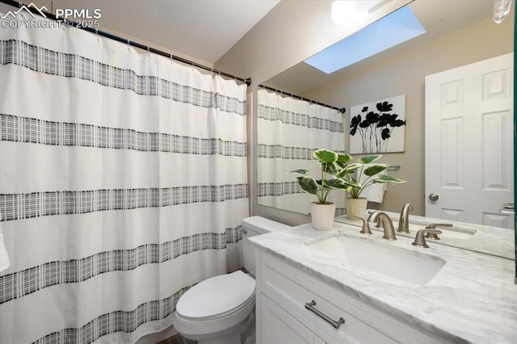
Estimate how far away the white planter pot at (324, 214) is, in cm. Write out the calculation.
Opposite edges: (322, 203), (322, 230)
Actual size ≈ 13.8 cm
Size in pixels = 230 - 203 = 27 px
Focal length ≈ 200 px
Depth = focal length * actual size / size in pixels = 200 * 13.8 / 27 = 102.2 cm
